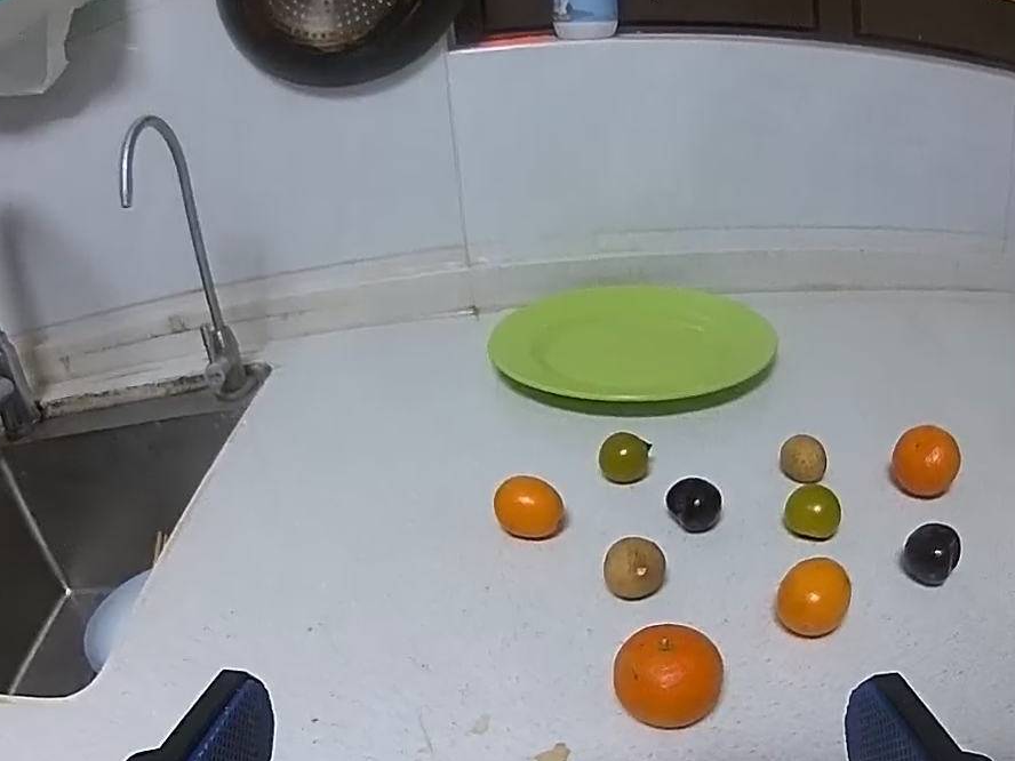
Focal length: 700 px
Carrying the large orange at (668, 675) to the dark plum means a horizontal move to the right in the frame.
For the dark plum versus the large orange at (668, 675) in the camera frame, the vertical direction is up.
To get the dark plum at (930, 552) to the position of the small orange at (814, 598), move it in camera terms 6.9 cm to the left, 1.5 cm down and 2.0 cm back.
